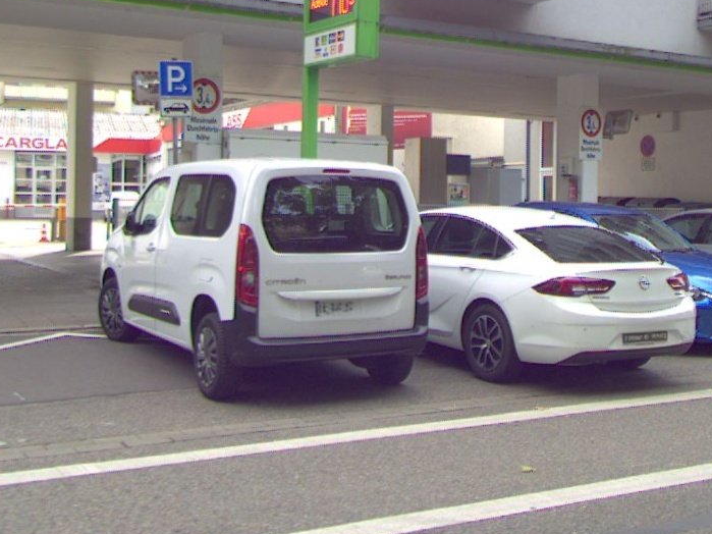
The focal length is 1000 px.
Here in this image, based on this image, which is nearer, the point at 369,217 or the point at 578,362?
the point at 369,217

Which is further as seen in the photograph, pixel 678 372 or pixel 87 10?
pixel 87 10

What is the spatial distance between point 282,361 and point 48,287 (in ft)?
16.5

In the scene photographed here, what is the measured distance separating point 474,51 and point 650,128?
11.2 meters

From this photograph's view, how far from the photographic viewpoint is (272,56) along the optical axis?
62.8 ft

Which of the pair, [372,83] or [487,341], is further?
[372,83]

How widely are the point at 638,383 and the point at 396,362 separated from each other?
1.98 m

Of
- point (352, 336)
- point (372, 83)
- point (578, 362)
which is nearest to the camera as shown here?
point (352, 336)

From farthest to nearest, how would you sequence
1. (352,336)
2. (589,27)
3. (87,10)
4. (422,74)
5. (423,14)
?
(422,74) > (589,27) > (423,14) > (87,10) > (352,336)

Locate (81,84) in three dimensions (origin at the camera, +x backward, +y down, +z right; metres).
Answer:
(-22.21, -3.89, -6.05)

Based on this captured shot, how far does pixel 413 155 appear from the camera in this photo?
1754cm

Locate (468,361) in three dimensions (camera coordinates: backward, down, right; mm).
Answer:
(-9128, 816, 1028)

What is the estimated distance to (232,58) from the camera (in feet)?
64.2

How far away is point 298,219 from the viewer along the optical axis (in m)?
7.72

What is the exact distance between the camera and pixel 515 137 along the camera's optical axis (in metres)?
32.8

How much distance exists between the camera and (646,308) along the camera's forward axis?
8472 mm

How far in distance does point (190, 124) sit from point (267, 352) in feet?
27.8

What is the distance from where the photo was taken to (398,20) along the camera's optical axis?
15472mm

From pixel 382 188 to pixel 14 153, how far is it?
6008cm

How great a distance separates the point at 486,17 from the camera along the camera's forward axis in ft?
55.1

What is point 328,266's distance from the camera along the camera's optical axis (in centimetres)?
775

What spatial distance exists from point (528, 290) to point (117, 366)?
3.54 m

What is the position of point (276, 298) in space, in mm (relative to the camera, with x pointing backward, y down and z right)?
(-7608, 215, -589)
